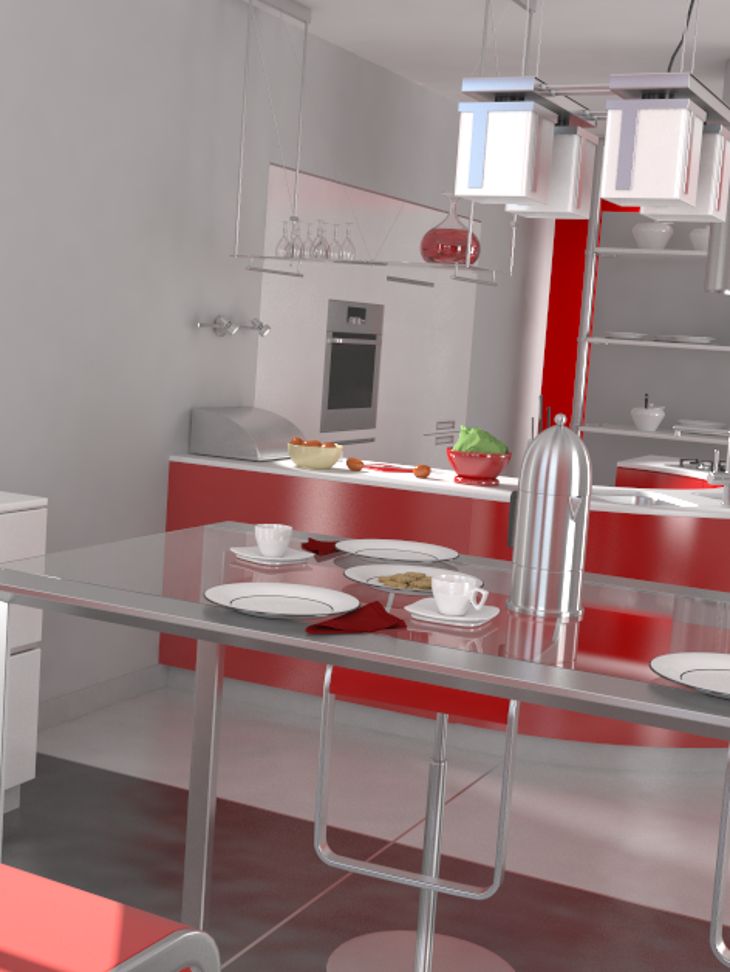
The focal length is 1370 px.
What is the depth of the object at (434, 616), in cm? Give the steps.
Opposite edges: (404, 606), (494, 617)
Actual size: about 12.5 cm
Apparent size = sqrt((494 - 404)^2 + (617 - 606)^2) = 91 px
Depth = focal length * actual size / apparent size = 1370 * 12.5 / 91 = 188.2 cm
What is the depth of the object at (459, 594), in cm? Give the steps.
Opposite edges: (432, 592), (487, 592)
Actual size: about 7.6 cm
Apparent size = 487 - 432 = 55 px
Depth = focal length * actual size / apparent size = 1370 * 7.6 / 55 = 189.3 cm
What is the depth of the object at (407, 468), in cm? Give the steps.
Opposite edges: (363, 466), (451, 473)
Actual size: about 32.8 cm
Apparent size = sqrt((451 - 363)^2 + (473 - 466)^2) = 88 px
Depth = focal length * actual size / apparent size = 1370 * 32.8 / 88 = 510.6 cm
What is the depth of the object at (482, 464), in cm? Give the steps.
Opposite edges: (446, 453), (510, 458)
Actual size: about 22.6 cm
Apparent size = sqrt((510 - 446)^2 + (458 - 453)^2) = 64 px
Depth = focal length * actual size / apparent size = 1370 * 22.6 / 64 = 483.8 cm
